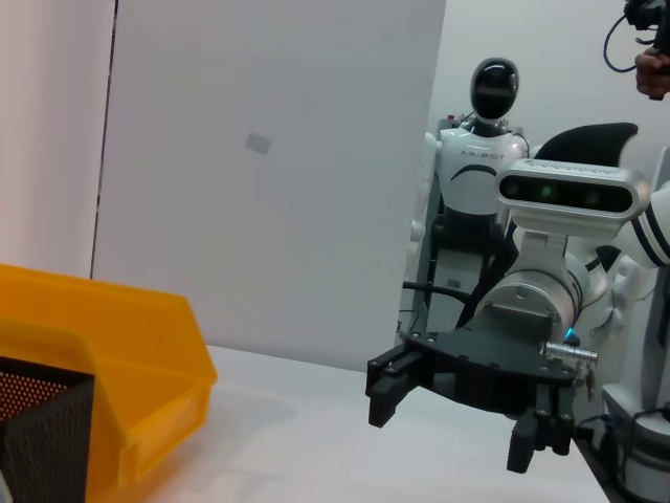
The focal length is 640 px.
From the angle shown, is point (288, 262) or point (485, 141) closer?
point (288, 262)

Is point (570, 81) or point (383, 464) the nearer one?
point (383, 464)

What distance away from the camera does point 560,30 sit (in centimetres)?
243.9

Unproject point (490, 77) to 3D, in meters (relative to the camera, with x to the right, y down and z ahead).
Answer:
(0.523, -0.570, 2.065)

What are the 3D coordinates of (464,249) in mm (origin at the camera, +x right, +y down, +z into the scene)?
(500, -15, 2343)

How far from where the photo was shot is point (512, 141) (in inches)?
87.20

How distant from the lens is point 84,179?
0.771 meters

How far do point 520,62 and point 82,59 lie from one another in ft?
6.773

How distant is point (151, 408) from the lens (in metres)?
0.496

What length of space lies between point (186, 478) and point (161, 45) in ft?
1.700

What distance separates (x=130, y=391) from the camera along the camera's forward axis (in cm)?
50.1

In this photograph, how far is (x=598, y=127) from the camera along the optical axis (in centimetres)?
173.7

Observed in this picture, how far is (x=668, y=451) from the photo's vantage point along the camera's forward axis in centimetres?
217.7

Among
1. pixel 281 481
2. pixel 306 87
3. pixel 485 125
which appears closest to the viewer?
pixel 281 481

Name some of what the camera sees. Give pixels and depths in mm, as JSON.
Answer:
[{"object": "yellow bin", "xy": [116, 357], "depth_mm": 506}]

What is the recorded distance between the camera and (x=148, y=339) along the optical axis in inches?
19.68

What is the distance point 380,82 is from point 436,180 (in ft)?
5.407

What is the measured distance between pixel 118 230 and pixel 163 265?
0.071m
